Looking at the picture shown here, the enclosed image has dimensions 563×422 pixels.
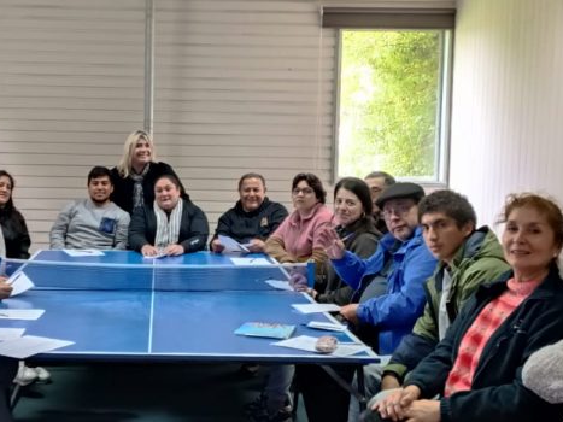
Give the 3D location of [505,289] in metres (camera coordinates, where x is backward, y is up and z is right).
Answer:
(-2.72, -0.25, 0.71)

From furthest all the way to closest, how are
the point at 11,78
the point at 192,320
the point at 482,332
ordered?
the point at 11,78
the point at 192,320
the point at 482,332

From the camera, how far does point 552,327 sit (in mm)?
2439

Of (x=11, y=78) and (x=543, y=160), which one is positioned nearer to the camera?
(x=543, y=160)

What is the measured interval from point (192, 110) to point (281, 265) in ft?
9.66

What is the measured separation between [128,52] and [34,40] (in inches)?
34.1

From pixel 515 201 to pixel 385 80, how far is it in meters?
5.24

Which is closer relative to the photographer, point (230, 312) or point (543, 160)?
point (230, 312)

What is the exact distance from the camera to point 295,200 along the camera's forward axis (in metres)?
5.64

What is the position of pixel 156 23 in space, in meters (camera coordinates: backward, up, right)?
(-7.32, 1.72, -1.15)

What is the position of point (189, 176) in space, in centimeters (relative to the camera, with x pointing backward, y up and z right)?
(-756, 32, -86)

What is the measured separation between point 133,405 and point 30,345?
5.22ft

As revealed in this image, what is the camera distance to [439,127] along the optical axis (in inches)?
309

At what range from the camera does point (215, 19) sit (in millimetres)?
7411

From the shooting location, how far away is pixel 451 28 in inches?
299

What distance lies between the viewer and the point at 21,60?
7.18 m

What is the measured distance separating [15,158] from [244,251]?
2739 mm

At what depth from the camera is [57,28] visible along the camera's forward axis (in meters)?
7.20

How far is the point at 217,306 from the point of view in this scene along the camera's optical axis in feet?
13.1

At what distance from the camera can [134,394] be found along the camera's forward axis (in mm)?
4645

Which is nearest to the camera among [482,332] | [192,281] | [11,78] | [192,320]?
[482,332]

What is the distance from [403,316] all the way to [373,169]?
425 cm

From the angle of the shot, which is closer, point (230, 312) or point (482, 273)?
point (482, 273)
